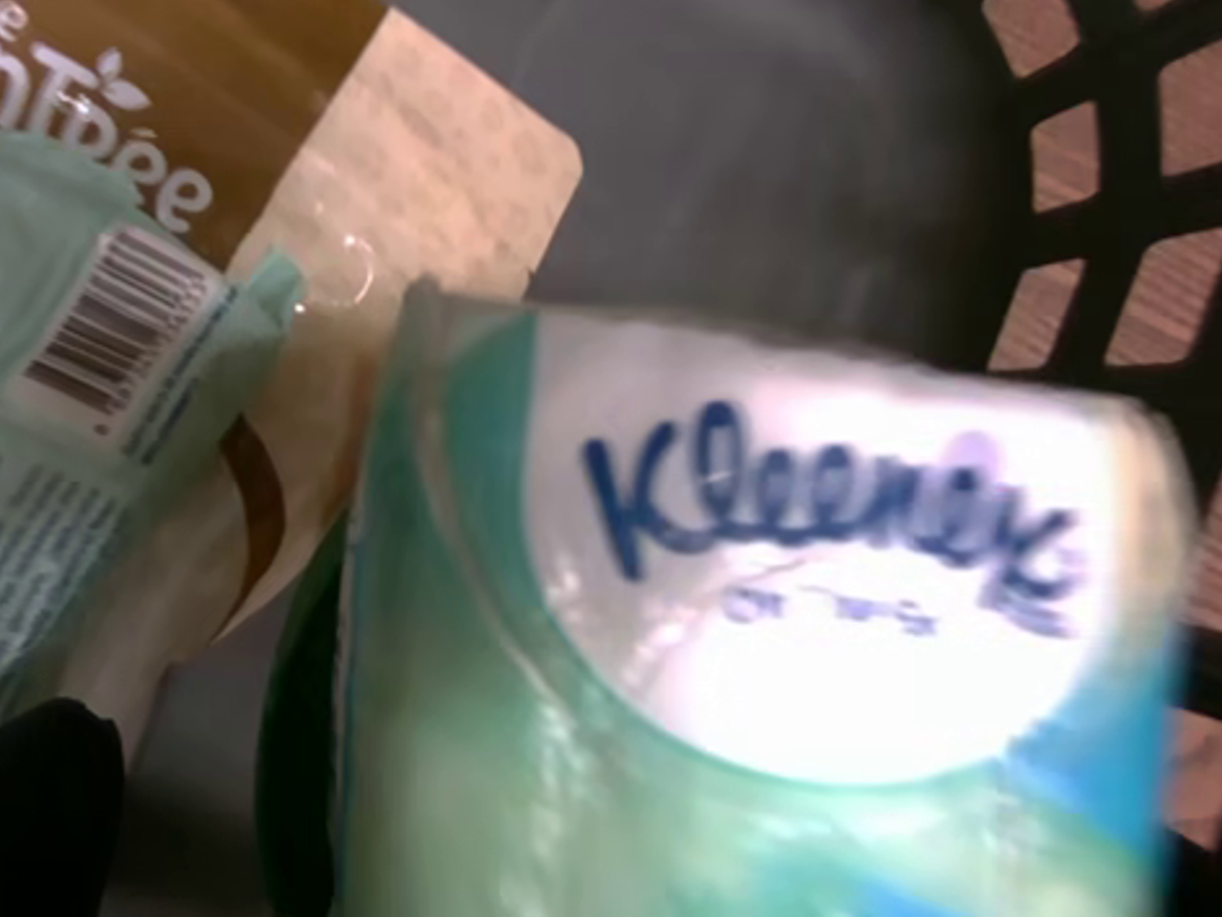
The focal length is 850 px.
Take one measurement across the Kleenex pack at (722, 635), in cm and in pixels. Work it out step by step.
Physical size ≈ 5.1 cm
Edges: (348, 600), (1176, 678)
Size in pixels = sqrt((1176 - 348)^2 + (678 - 600)^2) = 832 px
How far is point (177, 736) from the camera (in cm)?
14.9
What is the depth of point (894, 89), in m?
0.16
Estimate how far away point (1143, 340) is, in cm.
12.5
